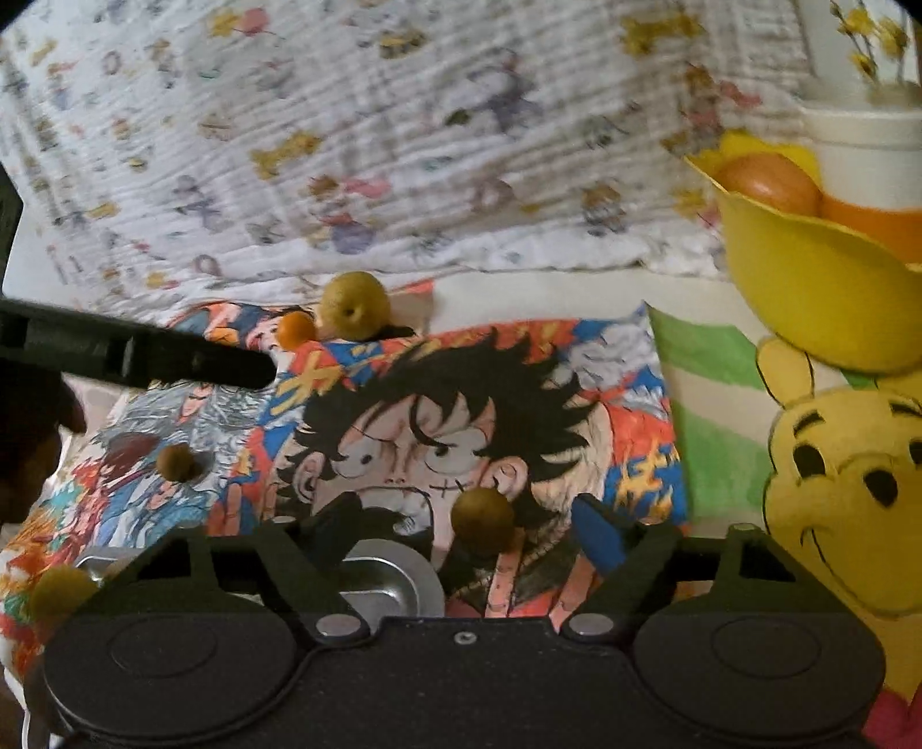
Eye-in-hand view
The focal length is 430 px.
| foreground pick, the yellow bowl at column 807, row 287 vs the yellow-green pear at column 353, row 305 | yellow bowl |
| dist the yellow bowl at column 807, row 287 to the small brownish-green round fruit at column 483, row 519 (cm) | 19.9 |
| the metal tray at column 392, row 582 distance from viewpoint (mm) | 171 |
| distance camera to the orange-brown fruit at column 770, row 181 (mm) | 170 |
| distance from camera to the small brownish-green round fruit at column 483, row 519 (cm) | 17.1 |
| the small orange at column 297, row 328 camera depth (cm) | 32.8 |
